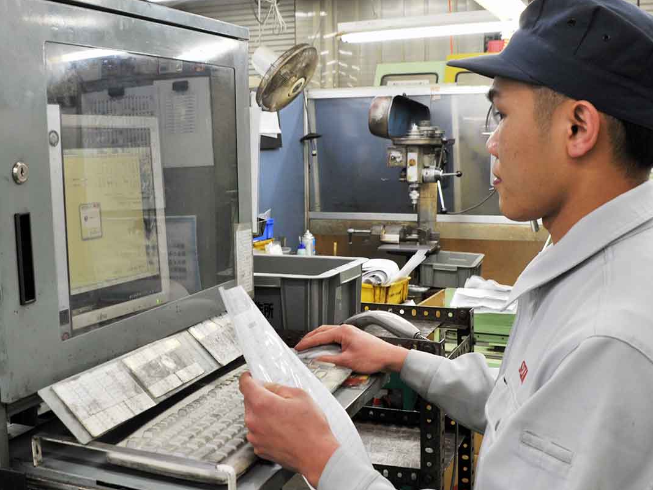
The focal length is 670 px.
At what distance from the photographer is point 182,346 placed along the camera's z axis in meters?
1.16

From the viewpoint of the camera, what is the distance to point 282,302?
1.55 metres

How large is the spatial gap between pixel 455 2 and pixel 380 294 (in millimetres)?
5355

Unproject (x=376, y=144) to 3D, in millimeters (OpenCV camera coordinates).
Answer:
(308, -621, 4132)

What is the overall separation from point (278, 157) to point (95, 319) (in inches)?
117

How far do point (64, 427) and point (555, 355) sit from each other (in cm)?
68

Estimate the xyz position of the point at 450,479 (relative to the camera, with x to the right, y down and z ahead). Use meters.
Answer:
(0.39, 0.73, 2.06)

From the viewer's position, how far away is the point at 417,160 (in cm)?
349

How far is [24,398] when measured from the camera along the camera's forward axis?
34.4 inches

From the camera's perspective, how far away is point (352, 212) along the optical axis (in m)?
4.27

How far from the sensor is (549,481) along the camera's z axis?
2.43 feet

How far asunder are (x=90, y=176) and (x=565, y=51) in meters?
0.70

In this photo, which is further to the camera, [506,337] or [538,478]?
[506,337]

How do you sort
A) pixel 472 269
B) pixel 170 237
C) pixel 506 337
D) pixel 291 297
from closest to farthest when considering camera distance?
pixel 170 237 < pixel 291 297 < pixel 506 337 < pixel 472 269

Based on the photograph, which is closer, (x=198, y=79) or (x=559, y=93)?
(x=559, y=93)

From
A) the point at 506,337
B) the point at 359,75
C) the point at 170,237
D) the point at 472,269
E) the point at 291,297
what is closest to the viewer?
the point at 170,237

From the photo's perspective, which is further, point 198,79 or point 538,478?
point 198,79

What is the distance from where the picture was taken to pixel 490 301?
2352 millimetres

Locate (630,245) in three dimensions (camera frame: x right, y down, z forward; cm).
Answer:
(40, 0, 86)

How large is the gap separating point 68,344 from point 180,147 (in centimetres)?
46

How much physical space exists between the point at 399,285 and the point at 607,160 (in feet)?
5.61

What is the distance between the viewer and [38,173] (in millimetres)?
879

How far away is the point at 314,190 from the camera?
4.33 metres
